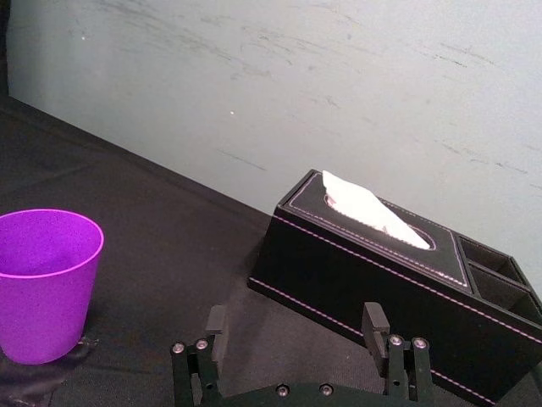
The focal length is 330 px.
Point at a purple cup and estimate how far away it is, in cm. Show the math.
Pixel: (49, 246)
Endpoints: (52, 209), (52, 359)
Size in pixels = 359 − 209 = 150 px
Actual size ≈ 9.4 cm
Depth = focal length × actual size / size in pixels = 330 × 9.4 / 150 = 20.7 cm
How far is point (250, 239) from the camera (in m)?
0.397
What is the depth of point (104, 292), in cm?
26.8
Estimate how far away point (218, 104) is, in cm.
69.9
